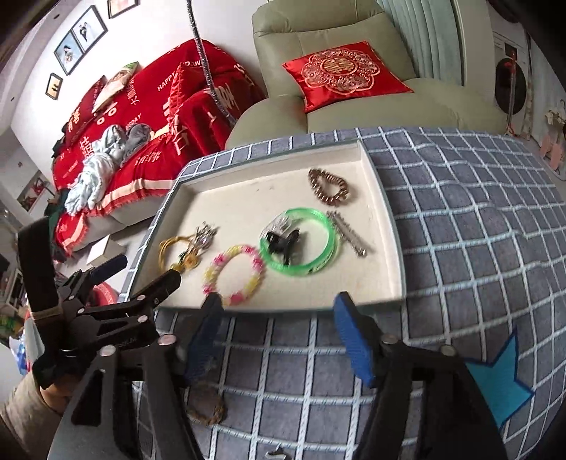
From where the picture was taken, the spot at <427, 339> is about 13 centimetres away.
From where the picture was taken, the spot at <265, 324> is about 19 centimetres away.
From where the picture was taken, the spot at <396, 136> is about 28 centimetres away.
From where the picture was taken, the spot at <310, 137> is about 35 centimetres away.
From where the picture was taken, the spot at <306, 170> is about 29 centimetres away.
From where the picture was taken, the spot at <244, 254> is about 24 centimetres away.
